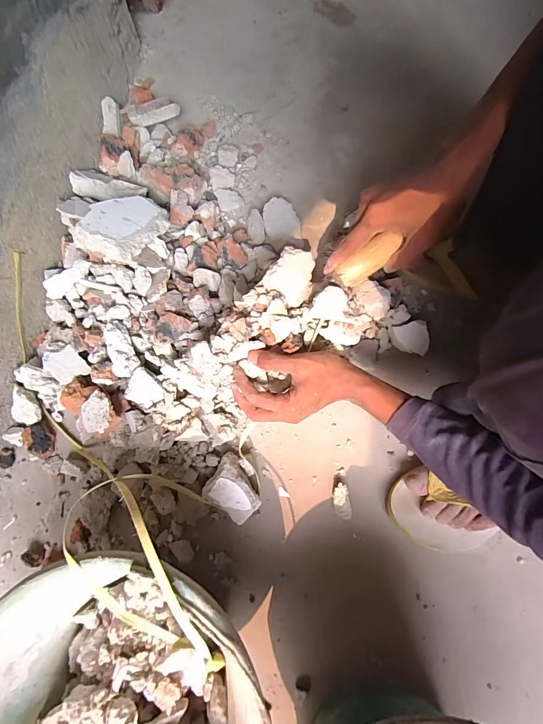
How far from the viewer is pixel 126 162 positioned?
1.718 ft

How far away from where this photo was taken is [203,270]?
0.465 metres

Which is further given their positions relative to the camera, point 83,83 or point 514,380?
point 83,83

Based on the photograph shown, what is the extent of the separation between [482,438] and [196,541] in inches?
13.75

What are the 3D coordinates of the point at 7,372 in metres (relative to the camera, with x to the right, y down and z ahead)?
(-0.371, 0.013, 0.459)

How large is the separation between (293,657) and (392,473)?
0.795ft

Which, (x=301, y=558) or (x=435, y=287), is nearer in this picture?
(x=301, y=558)

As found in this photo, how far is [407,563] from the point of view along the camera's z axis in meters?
0.446

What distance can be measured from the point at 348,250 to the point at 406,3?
72.0 cm

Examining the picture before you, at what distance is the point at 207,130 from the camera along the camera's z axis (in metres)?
0.580

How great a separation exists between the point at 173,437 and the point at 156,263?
238 millimetres

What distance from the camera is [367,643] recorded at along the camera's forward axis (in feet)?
1.374

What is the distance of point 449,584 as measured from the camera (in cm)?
44.0

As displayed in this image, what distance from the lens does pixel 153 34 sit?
64.4cm

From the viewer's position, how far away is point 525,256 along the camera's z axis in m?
0.454

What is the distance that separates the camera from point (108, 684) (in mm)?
347

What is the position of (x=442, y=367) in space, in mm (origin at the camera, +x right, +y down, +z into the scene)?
(236, 5, 489)

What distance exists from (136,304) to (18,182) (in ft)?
0.734

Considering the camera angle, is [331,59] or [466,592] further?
[331,59]

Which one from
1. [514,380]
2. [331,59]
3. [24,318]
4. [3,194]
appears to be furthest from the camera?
[331,59]

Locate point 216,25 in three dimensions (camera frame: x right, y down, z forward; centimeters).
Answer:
(-11.1, -67.2, 63.3)

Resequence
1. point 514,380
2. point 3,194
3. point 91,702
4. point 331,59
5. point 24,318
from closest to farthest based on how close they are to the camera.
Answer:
point 514,380 → point 91,702 → point 3,194 → point 24,318 → point 331,59

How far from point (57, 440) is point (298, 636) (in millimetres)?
405
